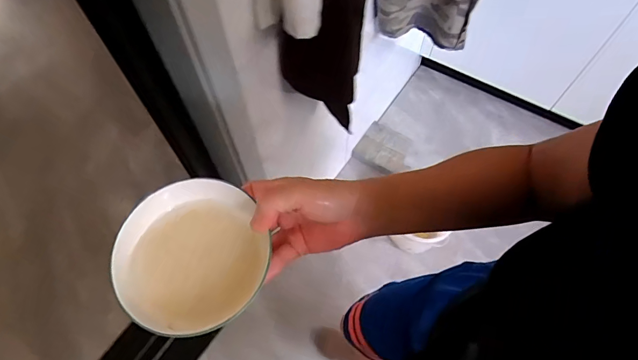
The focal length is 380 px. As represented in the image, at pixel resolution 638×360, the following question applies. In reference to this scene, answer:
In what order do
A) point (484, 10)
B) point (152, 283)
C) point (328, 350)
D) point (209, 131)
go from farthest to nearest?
1. point (484, 10)
2. point (328, 350)
3. point (209, 131)
4. point (152, 283)

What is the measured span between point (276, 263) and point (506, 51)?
164.1 cm

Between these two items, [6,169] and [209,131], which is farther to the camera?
[6,169]

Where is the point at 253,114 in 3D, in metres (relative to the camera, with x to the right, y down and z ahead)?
(-0.241, -0.241, 1.383)

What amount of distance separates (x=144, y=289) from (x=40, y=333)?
4.230 ft

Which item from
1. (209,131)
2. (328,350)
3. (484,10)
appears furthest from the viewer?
(484,10)

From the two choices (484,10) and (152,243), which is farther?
(484,10)

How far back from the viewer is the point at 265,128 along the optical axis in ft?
4.725

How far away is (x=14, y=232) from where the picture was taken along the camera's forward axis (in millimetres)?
1392

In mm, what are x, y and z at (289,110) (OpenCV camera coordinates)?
(-108, -258, 1391)

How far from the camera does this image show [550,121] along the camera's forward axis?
1.555 m

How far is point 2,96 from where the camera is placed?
1.810m

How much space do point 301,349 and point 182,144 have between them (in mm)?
806

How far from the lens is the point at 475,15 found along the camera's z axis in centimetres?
142.7

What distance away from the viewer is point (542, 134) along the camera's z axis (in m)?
1.570

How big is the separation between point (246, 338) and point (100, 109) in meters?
1.101

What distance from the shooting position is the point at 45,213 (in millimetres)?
1404

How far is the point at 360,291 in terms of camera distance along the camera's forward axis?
49.63 inches

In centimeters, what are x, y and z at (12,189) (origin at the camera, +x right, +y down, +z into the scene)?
(-120.1, 3.6, 146.9)

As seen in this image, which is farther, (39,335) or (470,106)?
(470,106)

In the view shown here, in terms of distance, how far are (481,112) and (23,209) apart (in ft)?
6.164

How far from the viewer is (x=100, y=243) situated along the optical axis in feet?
4.663

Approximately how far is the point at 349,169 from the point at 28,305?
1.258 meters
